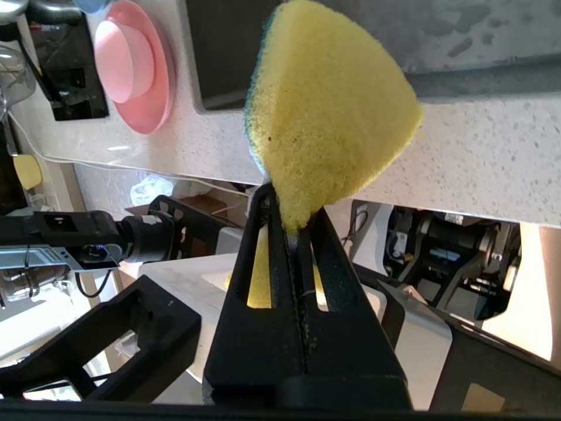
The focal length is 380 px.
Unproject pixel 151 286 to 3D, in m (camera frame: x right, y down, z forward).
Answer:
(-0.120, 0.070, 0.340)

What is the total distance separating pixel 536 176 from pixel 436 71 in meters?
0.252

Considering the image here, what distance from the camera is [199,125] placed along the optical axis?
0.557m

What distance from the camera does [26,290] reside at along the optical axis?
117.4 centimetres

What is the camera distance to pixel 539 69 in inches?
15.54

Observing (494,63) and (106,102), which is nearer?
(494,63)

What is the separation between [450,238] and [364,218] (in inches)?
9.78

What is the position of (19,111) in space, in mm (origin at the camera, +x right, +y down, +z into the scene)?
(-823, -311, 1119)

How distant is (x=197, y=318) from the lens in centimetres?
30.2

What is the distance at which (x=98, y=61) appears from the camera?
23.38 inches

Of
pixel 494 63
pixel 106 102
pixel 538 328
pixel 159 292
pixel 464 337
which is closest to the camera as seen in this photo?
pixel 159 292

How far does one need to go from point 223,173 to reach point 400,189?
265 millimetres

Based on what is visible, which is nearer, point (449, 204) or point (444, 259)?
point (449, 204)

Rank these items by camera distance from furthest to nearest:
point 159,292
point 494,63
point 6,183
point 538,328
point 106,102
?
1. point 6,183
2. point 538,328
3. point 106,102
4. point 494,63
5. point 159,292

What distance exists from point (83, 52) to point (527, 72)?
764 millimetres

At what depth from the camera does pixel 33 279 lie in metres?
1.163

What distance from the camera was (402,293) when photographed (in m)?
0.476

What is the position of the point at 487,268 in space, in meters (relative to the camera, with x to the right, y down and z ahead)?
(0.553, 0.156, 1.059)

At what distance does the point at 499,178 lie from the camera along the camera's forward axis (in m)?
0.324

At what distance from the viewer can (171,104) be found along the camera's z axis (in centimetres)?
56.3

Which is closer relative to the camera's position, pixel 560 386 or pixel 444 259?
pixel 560 386

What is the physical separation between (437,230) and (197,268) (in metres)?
0.852

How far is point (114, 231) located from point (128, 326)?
296 mm
